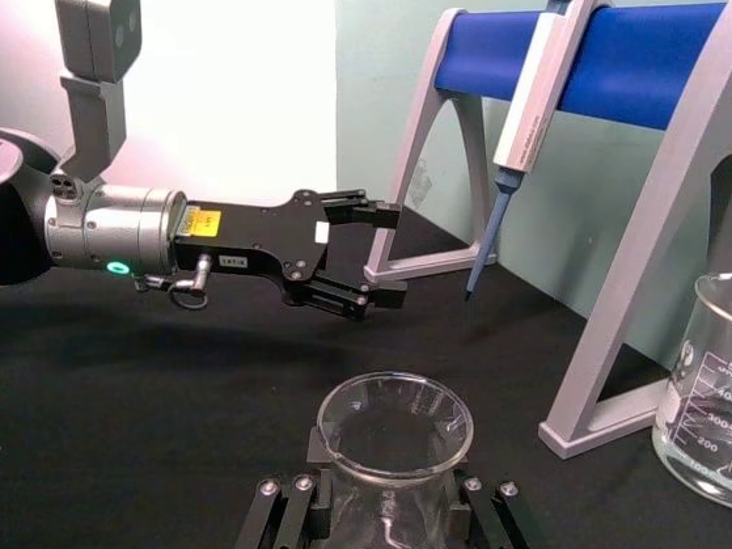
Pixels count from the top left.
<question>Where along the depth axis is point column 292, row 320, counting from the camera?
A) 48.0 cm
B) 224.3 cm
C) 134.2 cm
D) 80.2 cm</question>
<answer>A)</answer>
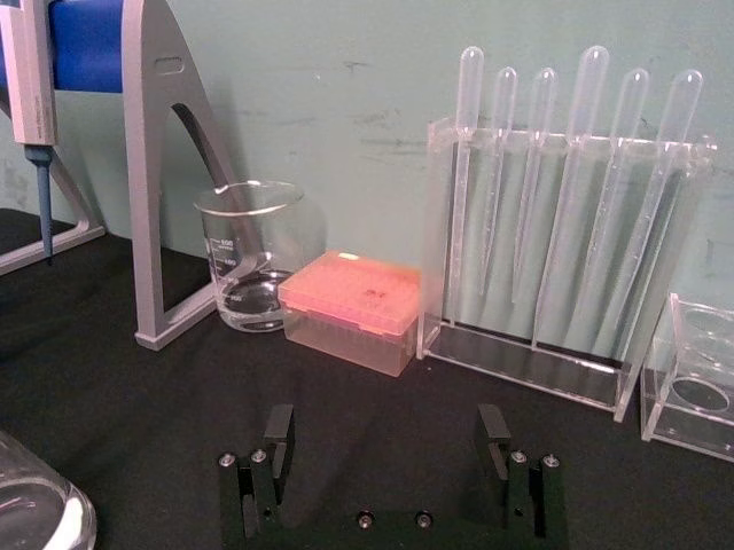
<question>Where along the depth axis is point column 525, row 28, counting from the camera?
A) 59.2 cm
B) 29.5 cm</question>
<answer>B)</answer>
